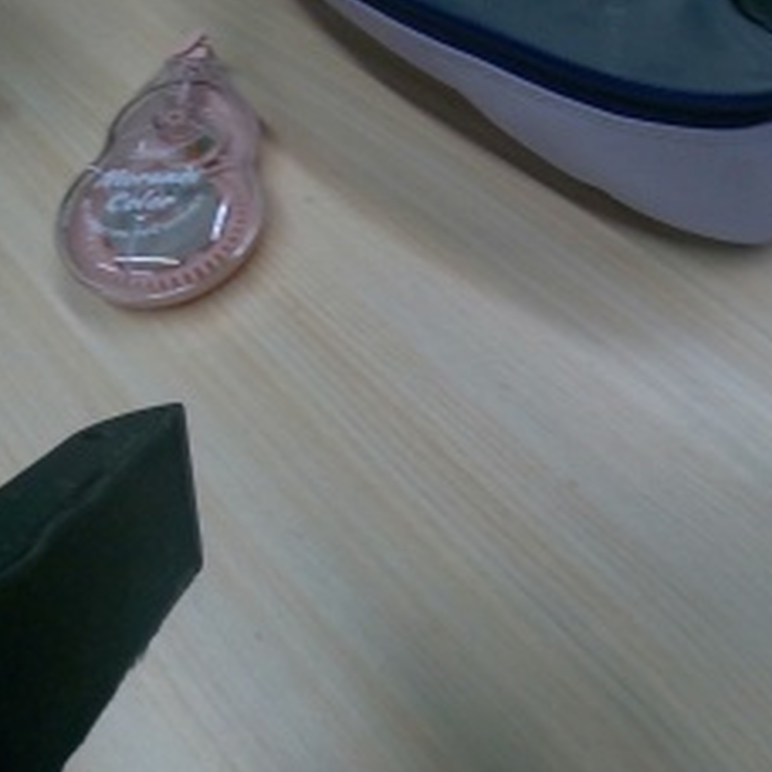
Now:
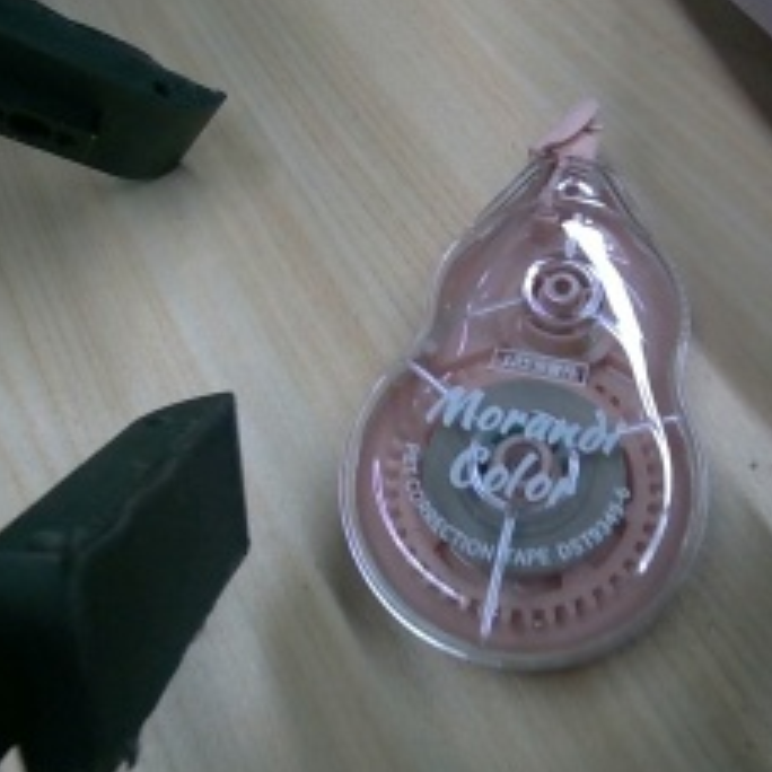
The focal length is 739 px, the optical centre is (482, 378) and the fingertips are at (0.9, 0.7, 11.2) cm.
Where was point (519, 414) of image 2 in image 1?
[146, 173]
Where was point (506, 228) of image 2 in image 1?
[146, 98]
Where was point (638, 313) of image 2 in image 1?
[224, 126]
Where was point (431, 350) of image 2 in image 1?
[103, 161]
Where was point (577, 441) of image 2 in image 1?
[179, 181]
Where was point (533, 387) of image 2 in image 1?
[158, 165]
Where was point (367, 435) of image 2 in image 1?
[64, 202]
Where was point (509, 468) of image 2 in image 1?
[139, 198]
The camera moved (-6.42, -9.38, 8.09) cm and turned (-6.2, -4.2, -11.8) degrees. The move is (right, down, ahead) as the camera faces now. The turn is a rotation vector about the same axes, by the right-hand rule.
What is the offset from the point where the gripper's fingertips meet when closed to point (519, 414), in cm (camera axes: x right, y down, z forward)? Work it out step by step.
In image 1: (146, 173)
Lens distortion: small
Without the rotation = (146, 173) rotated by (6.2, 4.2, 11.8) degrees = (254, 31)
Parallax in y = 31 − 414 = -383 px
Pixels from centre = 31 − 378 = -347 px
Depth = (focal length × move down − pixels from centre × move ahead) ÷ parallax = (739 × (-9.38) − (-347) × 8.09) ÷ (-383) = (-6931.82 − (-2807.23)) ÷ (-383) = -4124.59 ÷ (-383) = 10.8 cm
Right of the camera = (x − centre x) × depth ÷ focal length = (519 − 482) × 10.8 ÷ 739 = 0.5 cm
Down from the camera = (y − centre y) × depth ÷ focal length = (414 − 378) × 10.8 ÷ 739 = 0.5 cm
From the fingertips = (right, down, depth) − fingertips = (0.5, 0.5, 10.8) − (0.9, 0.7, 11.2) = (-0.4, -0.2, -0.4) cm
If I closed now, would that point be between the fingertips? yes
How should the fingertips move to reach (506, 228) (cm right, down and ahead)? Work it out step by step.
In image 1: (146, 98)
Lens distortion: small
Without the rotation = (146, 98) rotated by (6.2, 4.2, 11.8) degrees = (267, -48)
Parallax in y = -48 − 228 = -276 px
Pixels from centre = -48 − 378 = -426 px
Depth = (focal length × move down − pixels from centre × move ahead) ÷ parallax = (739 × (-9.38) − (-426) × 8.09) ÷ (-276) = (-6931.82 − (-3446.34)) ÷ (-276) = -3485.48 ÷ (-276) = 12.6 cm
Right of the camera = (x − centre x) × depth ÷ focal length = (506 − 482) × 12.6 ÷ 739 = 0.4 cm
Down from the camera = (y − centre y) × depth ÷ focal length = (228 − 378) × 12.6 ÷ 739 = -2.6 cm
From the fingertips = (right, down, depth) − fingertips = (0.4, -2.6, 12.6) − (0.9, 0.7, 11.2) = (-0.5, -3.3, 1.4) cm
If I closed now, would that point be between the fingertips? no
